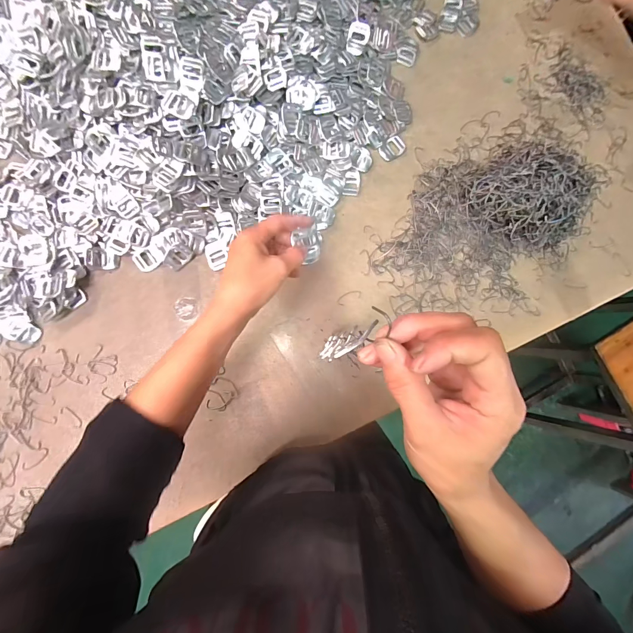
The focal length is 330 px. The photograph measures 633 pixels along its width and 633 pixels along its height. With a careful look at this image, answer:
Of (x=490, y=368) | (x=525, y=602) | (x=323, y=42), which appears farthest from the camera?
(x=323, y=42)

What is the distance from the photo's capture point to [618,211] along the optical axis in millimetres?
524

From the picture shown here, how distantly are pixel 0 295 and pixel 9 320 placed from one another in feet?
0.11

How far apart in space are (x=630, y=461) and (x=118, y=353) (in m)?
1.88

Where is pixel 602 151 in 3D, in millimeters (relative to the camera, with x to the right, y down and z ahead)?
(460, -266, 537)

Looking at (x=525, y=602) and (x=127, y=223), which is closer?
(x=525, y=602)

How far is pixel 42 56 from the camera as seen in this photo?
431mm

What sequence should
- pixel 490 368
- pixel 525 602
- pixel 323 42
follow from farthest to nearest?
pixel 323 42 → pixel 525 602 → pixel 490 368

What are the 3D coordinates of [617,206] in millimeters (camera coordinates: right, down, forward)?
(474, -173, 525)

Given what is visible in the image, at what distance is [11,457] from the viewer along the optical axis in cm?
42.8

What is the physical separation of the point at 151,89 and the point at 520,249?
21.66 inches

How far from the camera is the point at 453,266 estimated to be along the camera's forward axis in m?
0.50

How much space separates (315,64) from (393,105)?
5.10 inches

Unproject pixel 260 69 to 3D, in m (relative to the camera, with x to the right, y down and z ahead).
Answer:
(-0.074, -0.323, 0.436)

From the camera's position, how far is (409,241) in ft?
1.61

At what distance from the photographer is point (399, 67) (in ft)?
1.69

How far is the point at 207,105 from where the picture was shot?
43.1cm

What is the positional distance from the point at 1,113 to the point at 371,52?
525 mm

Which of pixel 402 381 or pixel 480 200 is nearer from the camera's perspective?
pixel 402 381

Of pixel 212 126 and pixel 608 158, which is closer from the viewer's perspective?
pixel 212 126

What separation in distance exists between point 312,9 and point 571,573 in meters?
0.69

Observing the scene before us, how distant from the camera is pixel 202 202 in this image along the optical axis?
1.465 feet

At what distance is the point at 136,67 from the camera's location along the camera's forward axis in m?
0.41
